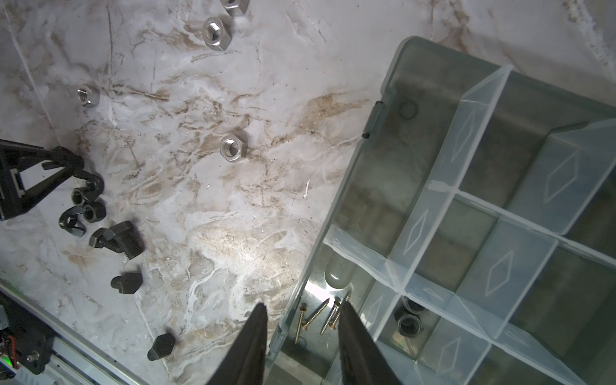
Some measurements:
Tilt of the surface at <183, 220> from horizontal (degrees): 0°
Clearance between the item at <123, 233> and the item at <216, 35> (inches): 8.1 inches
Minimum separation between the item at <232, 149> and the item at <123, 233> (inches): 5.7 inches
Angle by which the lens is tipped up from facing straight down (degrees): 13°
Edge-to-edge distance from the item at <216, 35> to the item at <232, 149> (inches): 3.2 inches
